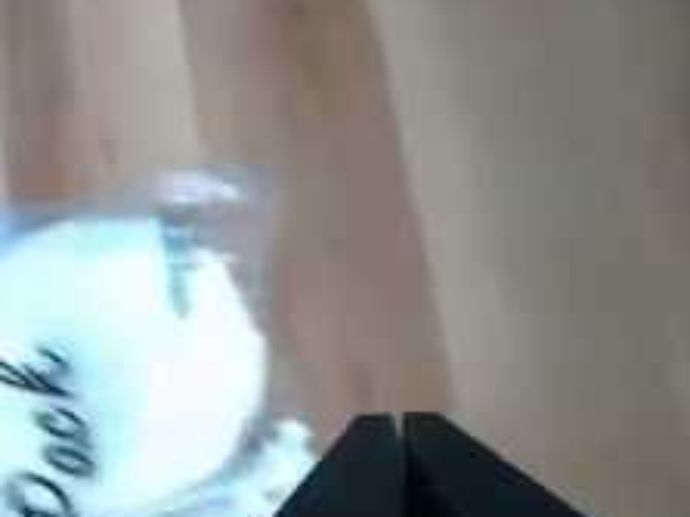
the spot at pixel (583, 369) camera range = 20.0 cm.
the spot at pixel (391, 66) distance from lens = 22.1 cm.
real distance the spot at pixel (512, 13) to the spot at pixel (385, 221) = 5.4 cm.
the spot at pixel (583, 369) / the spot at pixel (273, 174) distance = 7.6 cm.
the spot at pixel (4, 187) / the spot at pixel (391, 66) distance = 8.9 cm.
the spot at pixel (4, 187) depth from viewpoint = 22.1 cm.
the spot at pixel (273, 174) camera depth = 21.7 cm.
